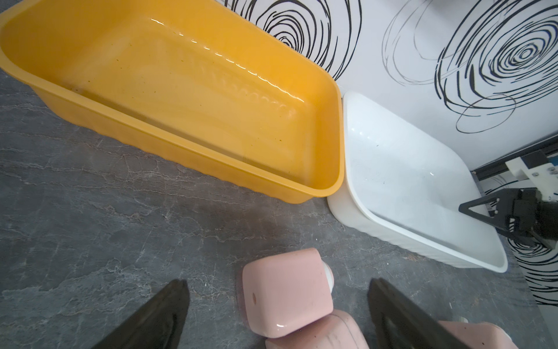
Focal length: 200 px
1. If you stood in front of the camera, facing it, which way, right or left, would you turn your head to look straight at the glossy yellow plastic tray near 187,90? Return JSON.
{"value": "right"}
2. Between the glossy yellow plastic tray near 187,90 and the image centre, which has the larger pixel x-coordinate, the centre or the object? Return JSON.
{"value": "the centre"}
